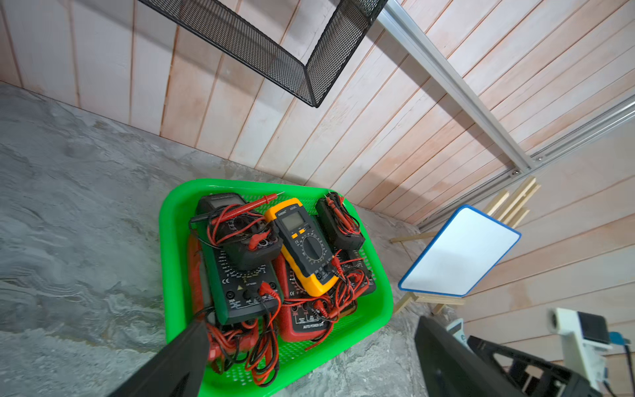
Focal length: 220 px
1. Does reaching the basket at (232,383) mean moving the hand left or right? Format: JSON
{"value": "left"}
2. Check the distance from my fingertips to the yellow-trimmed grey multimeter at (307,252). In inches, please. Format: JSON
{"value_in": 9.0}
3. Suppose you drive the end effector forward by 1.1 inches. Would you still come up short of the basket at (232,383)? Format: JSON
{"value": true}
